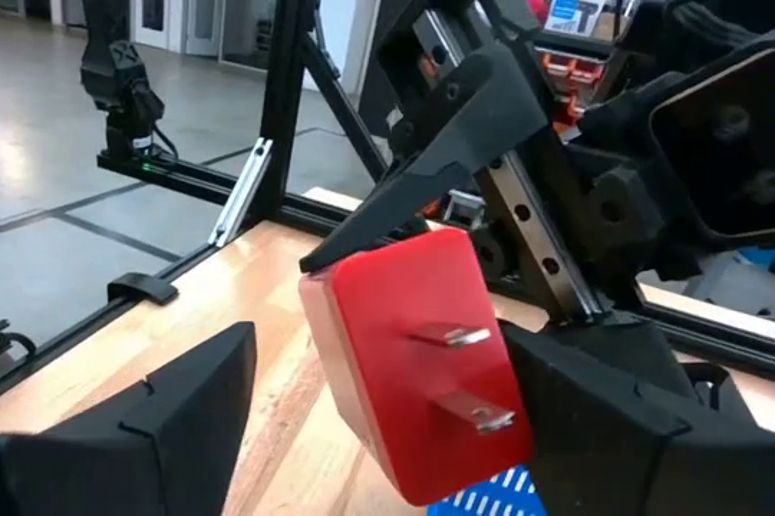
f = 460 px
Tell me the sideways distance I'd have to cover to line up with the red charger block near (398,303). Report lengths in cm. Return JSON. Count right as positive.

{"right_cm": 0.3}

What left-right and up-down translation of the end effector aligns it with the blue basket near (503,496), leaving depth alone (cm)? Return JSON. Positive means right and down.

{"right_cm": 9.1, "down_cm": 16.3}

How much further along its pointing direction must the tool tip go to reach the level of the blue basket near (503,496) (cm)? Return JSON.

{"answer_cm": 10.3}

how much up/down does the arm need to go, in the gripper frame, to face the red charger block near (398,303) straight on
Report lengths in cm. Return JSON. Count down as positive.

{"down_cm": -1.7}

